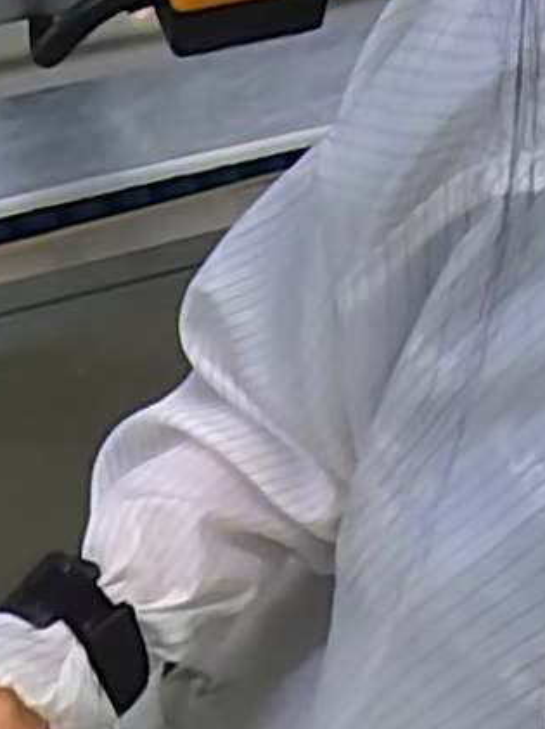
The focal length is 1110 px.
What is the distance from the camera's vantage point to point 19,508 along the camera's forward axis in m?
1.384

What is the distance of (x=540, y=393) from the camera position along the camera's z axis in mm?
277

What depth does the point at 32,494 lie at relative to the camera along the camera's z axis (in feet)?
4.526

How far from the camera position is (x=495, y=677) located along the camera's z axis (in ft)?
1.003

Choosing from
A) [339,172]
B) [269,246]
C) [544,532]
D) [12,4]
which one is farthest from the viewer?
[12,4]

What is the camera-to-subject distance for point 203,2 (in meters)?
0.488

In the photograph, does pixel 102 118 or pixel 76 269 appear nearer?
pixel 76 269

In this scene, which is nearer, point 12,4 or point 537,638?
point 537,638

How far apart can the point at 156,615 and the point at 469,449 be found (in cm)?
18.6

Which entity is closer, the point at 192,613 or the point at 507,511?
the point at 507,511

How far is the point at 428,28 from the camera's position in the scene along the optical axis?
291 millimetres

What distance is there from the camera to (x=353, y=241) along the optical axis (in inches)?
12.39

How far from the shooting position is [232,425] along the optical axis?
472mm

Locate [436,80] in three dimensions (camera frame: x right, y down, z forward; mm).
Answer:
(42, -72, 281)

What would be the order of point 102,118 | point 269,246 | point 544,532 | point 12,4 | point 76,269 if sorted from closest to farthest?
point 544,532 → point 269,246 → point 12,4 → point 76,269 → point 102,118

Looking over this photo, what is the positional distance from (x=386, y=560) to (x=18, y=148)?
63.6 centimetres

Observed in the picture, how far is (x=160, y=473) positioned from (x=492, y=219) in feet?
0.757

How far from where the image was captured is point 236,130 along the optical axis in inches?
36.49

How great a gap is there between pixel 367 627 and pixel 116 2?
0.327 meters

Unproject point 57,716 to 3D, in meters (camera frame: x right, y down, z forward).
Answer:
(-0.077, 0.126, 0.403)

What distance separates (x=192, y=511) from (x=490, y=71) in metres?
0.241

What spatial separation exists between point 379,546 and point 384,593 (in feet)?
0.044

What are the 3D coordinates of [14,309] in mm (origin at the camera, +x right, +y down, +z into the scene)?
(-193, -42, 821)
